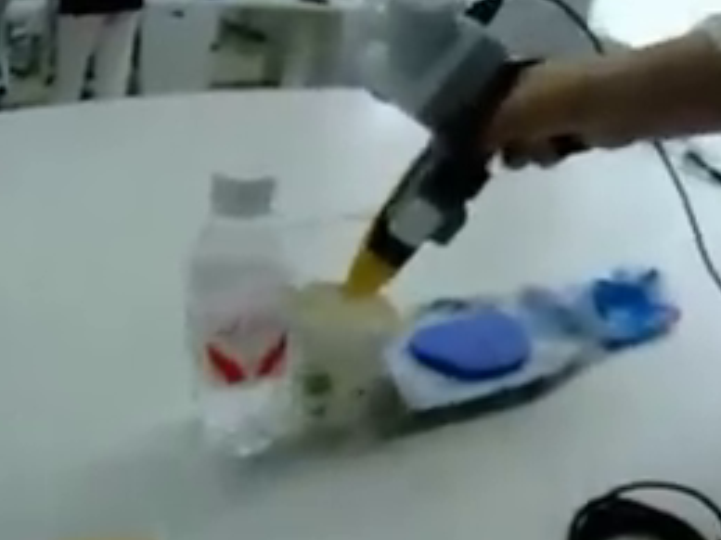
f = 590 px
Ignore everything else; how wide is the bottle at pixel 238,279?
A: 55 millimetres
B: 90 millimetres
A: 55 millimetres
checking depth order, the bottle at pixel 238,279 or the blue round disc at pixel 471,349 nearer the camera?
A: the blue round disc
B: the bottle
B: the bottle
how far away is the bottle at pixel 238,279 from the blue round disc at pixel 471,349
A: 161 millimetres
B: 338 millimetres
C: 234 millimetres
C: 234 millimetres
